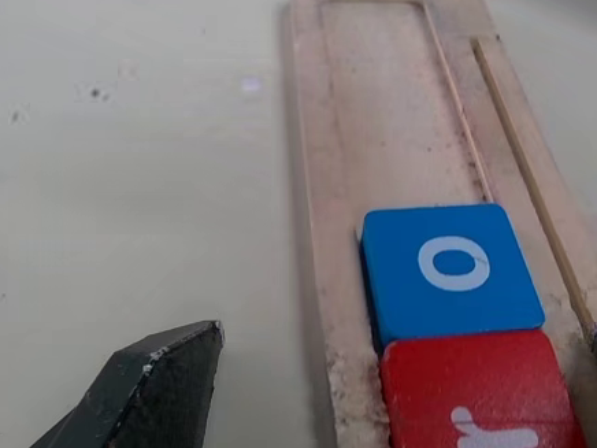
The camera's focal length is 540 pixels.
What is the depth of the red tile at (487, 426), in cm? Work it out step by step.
Real size ≈ 3.1 cm
Endpoints: (392, 441), (572, 413)
Size in pixels = √((572 - 392)² + (441 - 413)²) = 182 px
Distance = focal length × real size / size in pixels = 540 × 3.1 / 182 = 9.2 cm
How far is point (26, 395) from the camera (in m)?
0.10
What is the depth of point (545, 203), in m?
0.12
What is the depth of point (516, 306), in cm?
10.1
